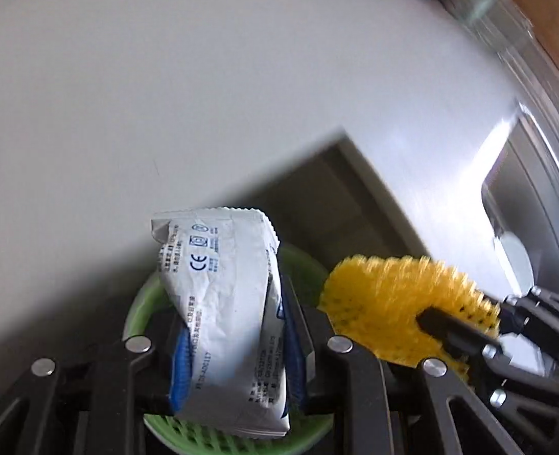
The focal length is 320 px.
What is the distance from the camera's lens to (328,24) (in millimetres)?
283

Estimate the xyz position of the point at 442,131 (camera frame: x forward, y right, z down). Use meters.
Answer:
(0.287, 0.173, -0.096)

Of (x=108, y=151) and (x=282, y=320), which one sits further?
(x=108, y=151)

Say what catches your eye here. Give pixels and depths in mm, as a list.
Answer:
- white desk [89, 83]: 179 mm
- crumpled white packet [227, 318]: 86 mm
- green bin [242, 447]: 311 mm

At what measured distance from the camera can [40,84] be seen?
16.6cm

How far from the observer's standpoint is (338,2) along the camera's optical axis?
12.14 inches

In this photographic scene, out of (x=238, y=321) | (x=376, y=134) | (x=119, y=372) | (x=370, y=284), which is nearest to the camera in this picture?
(x=119, y=372)

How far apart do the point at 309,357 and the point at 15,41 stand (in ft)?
1.051

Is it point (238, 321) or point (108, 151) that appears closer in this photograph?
point (238, 321)

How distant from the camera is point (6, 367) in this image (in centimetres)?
11.6

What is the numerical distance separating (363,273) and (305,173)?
17.7 cm

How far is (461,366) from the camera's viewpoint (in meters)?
0.125

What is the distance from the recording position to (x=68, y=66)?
0.177m

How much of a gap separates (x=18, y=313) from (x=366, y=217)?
27.8 centimetres

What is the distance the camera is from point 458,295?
141 millimetres

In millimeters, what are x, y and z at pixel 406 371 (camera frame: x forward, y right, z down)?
(73, 35, 38)

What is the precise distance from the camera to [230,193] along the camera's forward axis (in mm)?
193

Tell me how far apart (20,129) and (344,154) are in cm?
24.9
